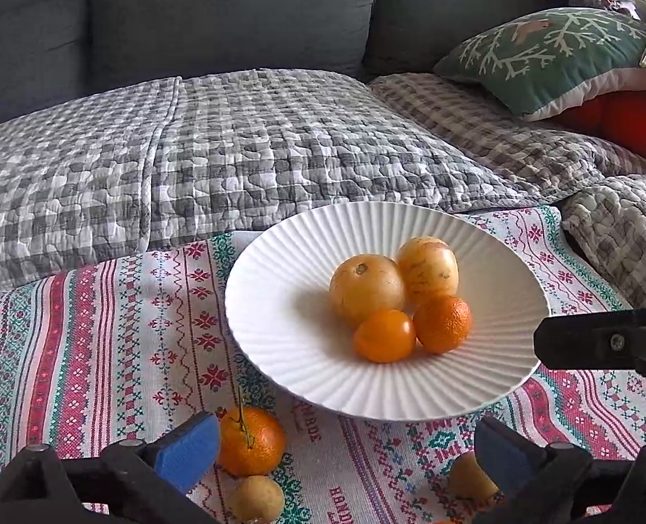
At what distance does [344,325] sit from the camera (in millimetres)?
289

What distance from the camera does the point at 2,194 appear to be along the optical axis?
350 millimetres

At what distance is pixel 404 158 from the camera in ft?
1.386

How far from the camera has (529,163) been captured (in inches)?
17.67

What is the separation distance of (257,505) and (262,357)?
0.267ft

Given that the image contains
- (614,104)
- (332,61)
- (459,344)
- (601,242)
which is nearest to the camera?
(459,344)

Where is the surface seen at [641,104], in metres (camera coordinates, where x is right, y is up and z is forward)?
(0.453, 0.251, 0.475)

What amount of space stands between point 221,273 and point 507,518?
307 millimetres

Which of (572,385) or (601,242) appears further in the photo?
(601,242)

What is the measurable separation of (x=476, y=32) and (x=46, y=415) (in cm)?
96.5

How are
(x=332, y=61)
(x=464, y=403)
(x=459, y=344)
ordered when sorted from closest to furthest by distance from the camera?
(x=464, y=403) → (x=459, y=344) → (x=332, y=61)

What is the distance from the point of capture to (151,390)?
0.241 m

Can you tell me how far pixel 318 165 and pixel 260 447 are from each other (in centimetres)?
27.7

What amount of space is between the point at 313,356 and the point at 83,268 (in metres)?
0.225

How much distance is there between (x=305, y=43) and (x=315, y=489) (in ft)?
2.553

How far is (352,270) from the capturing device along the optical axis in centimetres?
28.3

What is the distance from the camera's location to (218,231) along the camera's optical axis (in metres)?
0.374

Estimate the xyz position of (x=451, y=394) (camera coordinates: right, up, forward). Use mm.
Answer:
(68, -70, 216)

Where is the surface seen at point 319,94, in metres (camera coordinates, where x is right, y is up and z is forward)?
(-0.008, 0.262, 0.638)

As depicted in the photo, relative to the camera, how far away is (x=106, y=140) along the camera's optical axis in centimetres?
42.3

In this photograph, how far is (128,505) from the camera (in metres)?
0.070

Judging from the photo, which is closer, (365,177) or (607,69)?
(365,177)
